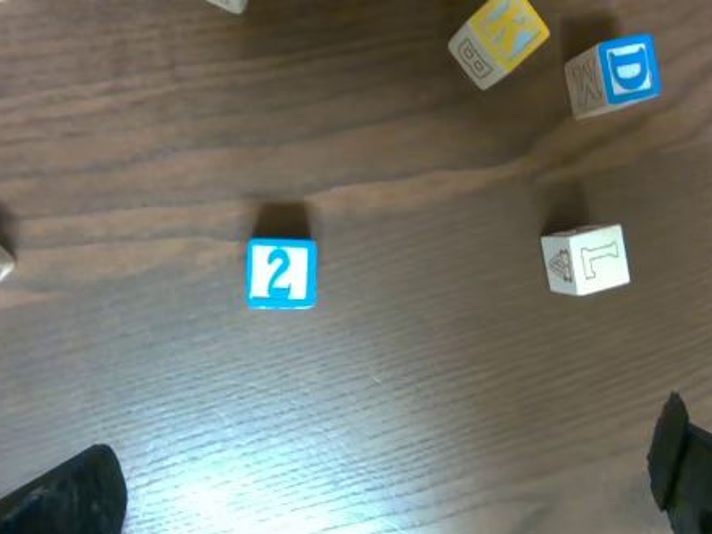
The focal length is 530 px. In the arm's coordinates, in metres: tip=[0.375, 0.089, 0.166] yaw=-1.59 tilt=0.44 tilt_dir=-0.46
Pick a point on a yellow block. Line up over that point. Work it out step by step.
Yellow block: pixel (508, 26)
Where the gripper would land: (311, 347)
Error right in the image ≈ 0.087 m
Error up in the image ≈ 0.150 m
Image right, in the arm's axes = (cos(yaw), sin(yaw)) = (cos(-1.59), sin(-1.59)) = (-0.019, -1.000)
Image up, in the arm's axes = (-sin(yaw), cos(yaw)) = (1.000, -0.019)
Move = error right * image right + error up * image up = 0.087 * (-0.019, -1.000) + 0.150 * (1.000, -0.019) = (0.148, -0.090) m
Target = tip + move = (0.375, 0.089) + (0.148, -0.090) = (0.523, -0.001) m
Distance to move = sqrt(0.148^2 + (-0.090)^2) = 0.173 m
Lined up to begin with (within 0.02 m)? 0.173 >= 0.02, so no
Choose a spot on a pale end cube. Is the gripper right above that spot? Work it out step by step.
Pale end cube: pixel (610, 73)
Where the gripper would land: (311, 347)
Error right in the image ≈ 0.141 m
Error up in the image ≈ 0.134 m
Image right, in the arm's axes = (cos(yaw), sin(yaw)) = (cos(-1.59), sin(-1.59)) = (-0.019, -1.000)
Image up, in the arm's axes = (-sin(yaw), cos(yaw)) = (1.000, -0.019)
Move = error right * image right + error up * image up = 0.141 * (-0.019, -1.000) + 0.134 * (1.000, -0.019) = (0.131, -0.144) m
Target = tip + move = (0.375, 0.089) + (0.131, -0.144) = (0.506, -0.055) m
Distance to move = sqrt(0.131^2 + (-0.144)^2) = 0.195 m
Lined up (within 0.02 m)? 0.195 >= 0.02, so no
